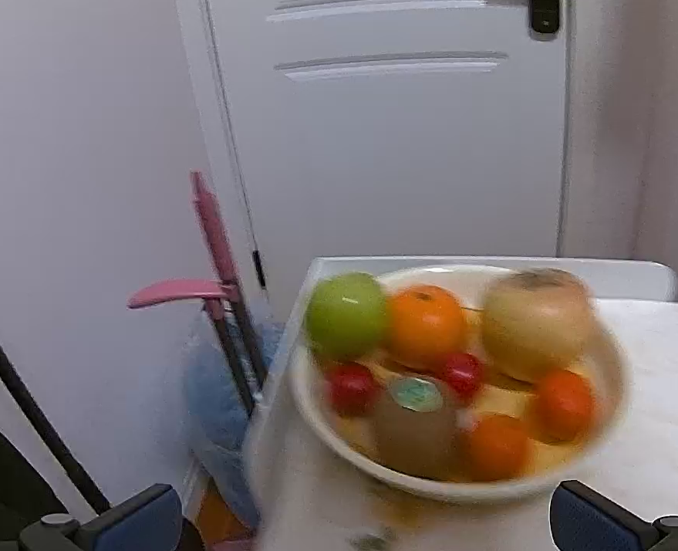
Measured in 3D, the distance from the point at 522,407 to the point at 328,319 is 127 millimetres.
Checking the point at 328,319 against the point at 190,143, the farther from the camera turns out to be the point at 190,143.
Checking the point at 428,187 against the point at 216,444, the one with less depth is the point at 216,444.
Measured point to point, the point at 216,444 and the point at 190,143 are 677 millimetres apart.
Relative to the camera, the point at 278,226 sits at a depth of 1444 millimetres.
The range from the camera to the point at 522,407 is 324 millimetres.
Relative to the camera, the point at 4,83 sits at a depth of 673 millimetres.
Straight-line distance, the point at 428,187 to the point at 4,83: 936 millimetres.
